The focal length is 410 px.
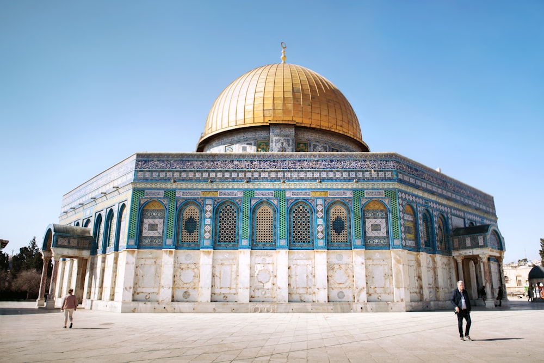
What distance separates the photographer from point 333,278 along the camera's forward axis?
50.3 feet

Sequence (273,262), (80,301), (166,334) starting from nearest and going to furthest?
(166,334)
(273,262)
(80,301)

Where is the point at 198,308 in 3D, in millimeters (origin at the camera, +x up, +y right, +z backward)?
(-4600, -2664, -14844)

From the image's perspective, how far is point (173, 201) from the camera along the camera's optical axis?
634 inches

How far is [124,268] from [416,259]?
1133 centimetres

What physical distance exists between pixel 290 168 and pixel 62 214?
13853 millimetres

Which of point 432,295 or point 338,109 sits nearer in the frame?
point 432,295

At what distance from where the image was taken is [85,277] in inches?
731

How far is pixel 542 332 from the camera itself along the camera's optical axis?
332 inches

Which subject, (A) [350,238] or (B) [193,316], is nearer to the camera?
(B) [193,316]

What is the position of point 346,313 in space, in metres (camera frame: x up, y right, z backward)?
(-4.60, 2.58, -14.29)

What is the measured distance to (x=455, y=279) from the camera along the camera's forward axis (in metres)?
18.6

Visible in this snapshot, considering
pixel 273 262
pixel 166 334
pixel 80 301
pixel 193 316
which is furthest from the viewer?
pixel 80 301

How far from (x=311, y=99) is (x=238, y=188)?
6.54m

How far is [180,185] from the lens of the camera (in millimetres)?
16281

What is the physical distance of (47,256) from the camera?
1859cm

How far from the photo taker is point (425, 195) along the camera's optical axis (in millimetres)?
17812

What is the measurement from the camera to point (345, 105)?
21.4 metres

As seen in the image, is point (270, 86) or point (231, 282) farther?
point (270, 86)

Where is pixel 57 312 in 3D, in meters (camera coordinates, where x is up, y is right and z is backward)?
(-4.86, -7.95, -15.21)

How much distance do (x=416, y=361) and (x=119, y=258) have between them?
1346 cm

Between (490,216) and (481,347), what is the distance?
18876 mm

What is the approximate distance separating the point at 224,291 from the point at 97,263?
6.04 metres
